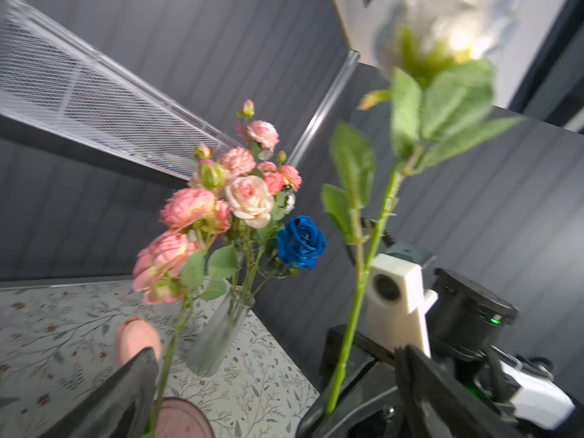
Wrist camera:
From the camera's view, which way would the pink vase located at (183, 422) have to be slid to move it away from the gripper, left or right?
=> left
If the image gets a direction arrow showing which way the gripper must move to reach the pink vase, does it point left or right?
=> left
